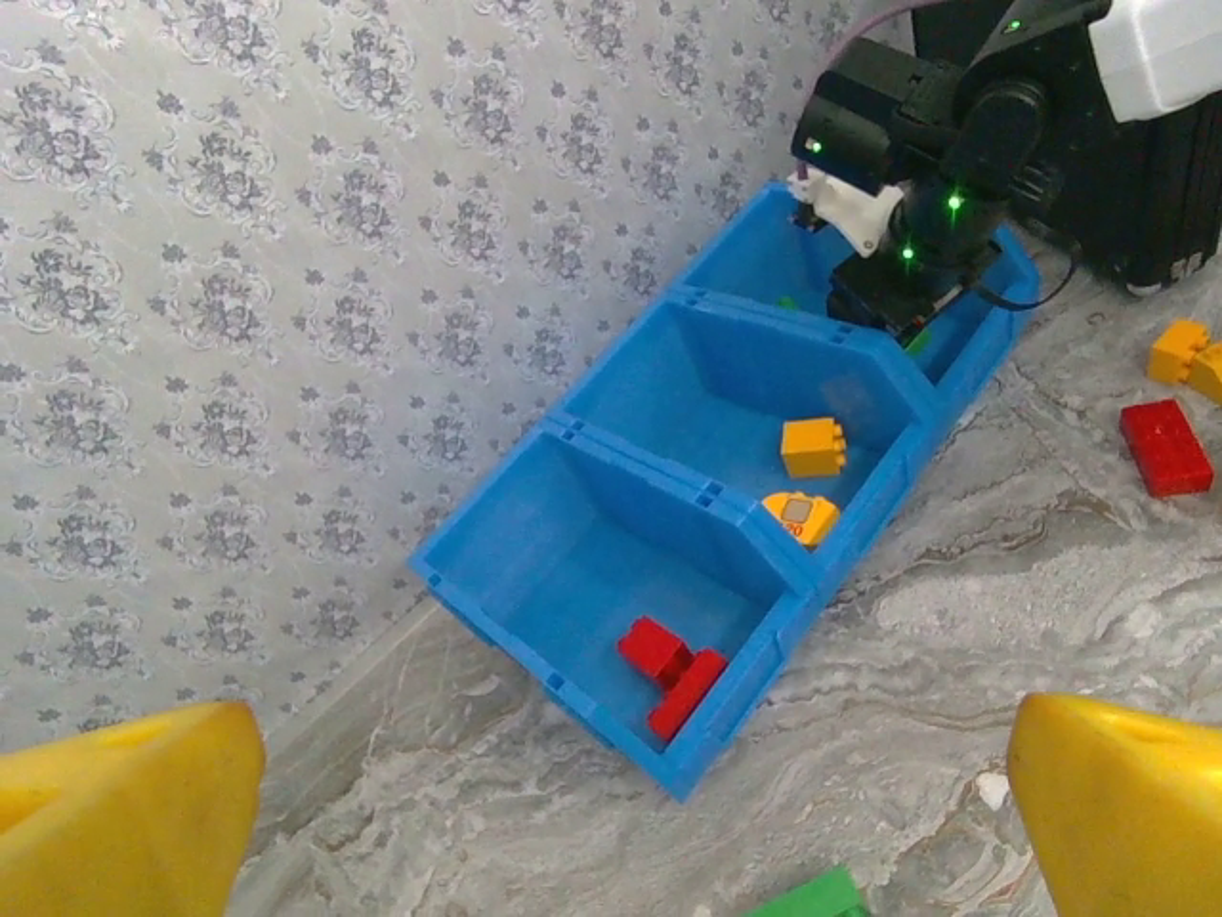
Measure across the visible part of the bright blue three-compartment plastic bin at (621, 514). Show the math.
True span: about 24.9 cm
Edges: (602, 358), (857, 562)
Span in the image = sqrt((857 - 602)^2 + (562 - 358)^2) = 327 px
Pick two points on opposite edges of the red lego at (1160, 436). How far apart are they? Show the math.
True span: about 6.6 cm
Edges: (1146, 403), (1186, 494)
Span in the image = sqrt((1186 - 1146)^2 + (494 - 403)^2) = 99 px
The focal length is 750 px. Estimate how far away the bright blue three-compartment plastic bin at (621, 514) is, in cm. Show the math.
Distance = focal length * true span / span in the image = 750 * 24.9 / 327 = 57.1 cm
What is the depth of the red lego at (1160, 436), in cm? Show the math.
Distance = focal length * true span / span in the image = 750 * 6.6 / 99 = 50.0 cm
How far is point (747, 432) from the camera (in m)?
0.643
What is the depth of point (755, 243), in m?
0.663
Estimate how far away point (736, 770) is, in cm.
47.1
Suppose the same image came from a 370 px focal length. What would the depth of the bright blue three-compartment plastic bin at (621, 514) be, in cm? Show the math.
Distance = focal length * true span / span in the image = 370 * 24.9 / 327 = 28.2 cm
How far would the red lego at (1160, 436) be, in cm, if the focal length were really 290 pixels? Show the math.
Distance = focal length * true span / span in the image = 290 * 6.6 / 99 = 19.3 cm
